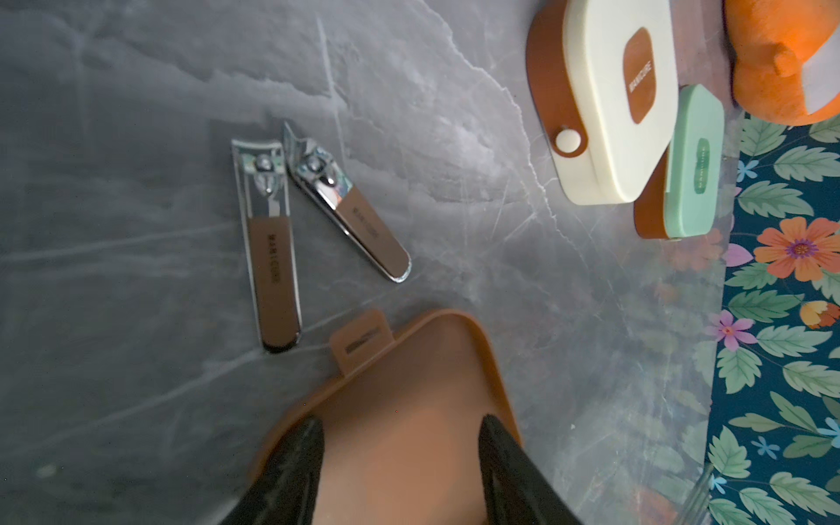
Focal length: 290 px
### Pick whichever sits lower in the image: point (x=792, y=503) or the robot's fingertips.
Point (x=792, y=503)

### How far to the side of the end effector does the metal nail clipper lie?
Left by 1.4 inches

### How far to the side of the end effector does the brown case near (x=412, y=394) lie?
Right by 0.1 inches

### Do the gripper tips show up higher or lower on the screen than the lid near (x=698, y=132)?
Lower

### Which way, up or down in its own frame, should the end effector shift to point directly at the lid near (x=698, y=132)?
Up

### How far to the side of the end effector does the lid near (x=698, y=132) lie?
Right by 8.8 inches

